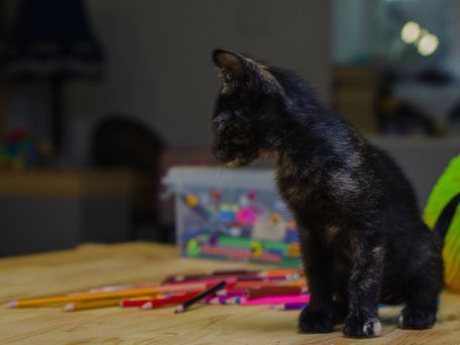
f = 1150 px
the pink pencil seen at (274,300) physical width (m): 0.006
the orange pencil seen at (92,305) physical width (m): 0.006
max dimension of the colored pencil seen at (112,295) (m): 0.168
nearer to lens (the plastic storage box seen at (232,215) / the colored pencil seen at (112,295)): colored pencil
